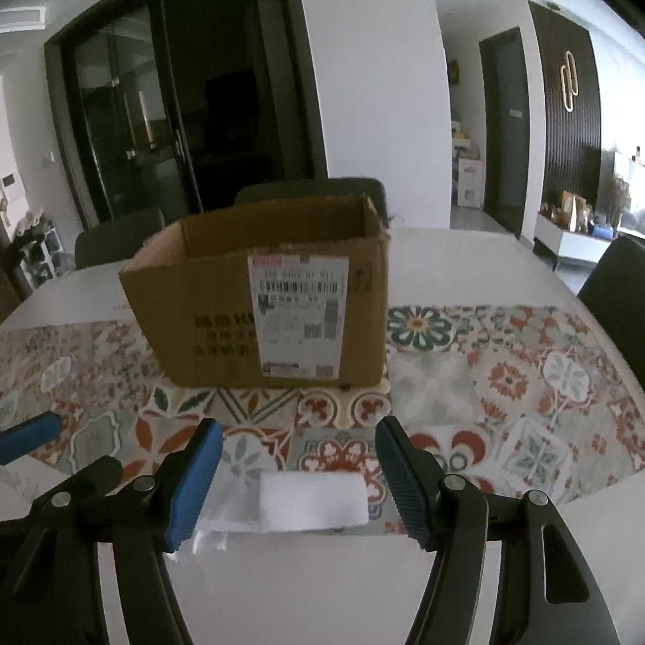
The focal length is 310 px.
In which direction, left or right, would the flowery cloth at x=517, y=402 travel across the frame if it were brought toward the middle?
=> left
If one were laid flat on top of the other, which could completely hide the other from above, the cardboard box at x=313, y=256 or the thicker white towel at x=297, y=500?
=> the cardboard box
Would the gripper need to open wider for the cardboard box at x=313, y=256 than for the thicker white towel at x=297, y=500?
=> yes
